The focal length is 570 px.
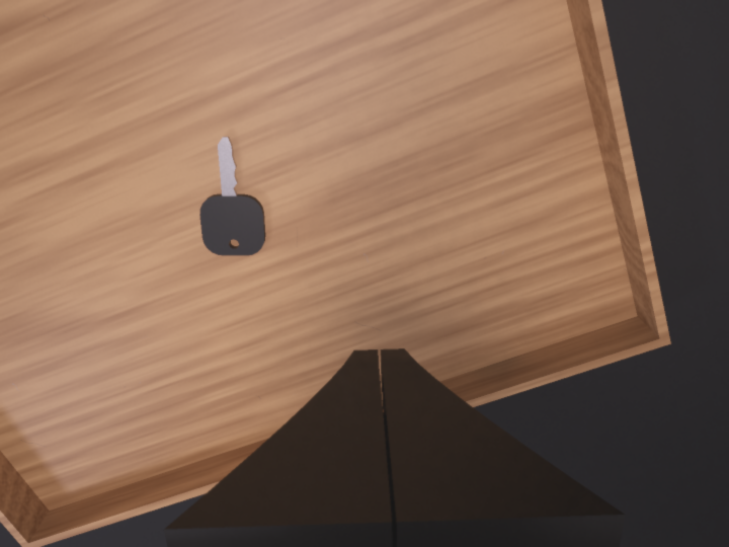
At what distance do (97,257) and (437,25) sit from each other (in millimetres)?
164

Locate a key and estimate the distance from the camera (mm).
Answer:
[231, 213], 227 mm

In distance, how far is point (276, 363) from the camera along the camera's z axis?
258 mm

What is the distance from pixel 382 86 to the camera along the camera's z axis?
21.2 centimetres

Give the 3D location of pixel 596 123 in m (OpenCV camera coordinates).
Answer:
(0.088, -0.057, 0.215)

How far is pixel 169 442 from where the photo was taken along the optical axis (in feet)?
0.902

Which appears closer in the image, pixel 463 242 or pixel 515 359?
pixel 463 242

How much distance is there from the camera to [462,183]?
22.7 cm

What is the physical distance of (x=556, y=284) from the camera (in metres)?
0.244

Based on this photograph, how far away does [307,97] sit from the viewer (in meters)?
0.213

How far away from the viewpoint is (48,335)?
0.251 metres

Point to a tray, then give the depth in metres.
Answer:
(368, 194), 0.228 metres

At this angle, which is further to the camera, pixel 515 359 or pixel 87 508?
pixel 87 508

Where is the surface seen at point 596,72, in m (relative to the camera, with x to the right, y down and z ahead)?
(0.081, -0.070, 0.197)

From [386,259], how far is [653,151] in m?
0.115

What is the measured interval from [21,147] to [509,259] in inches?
7.83

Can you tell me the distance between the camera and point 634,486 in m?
0.293

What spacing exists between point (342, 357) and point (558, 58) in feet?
0.493

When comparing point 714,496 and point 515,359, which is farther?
point 714,496
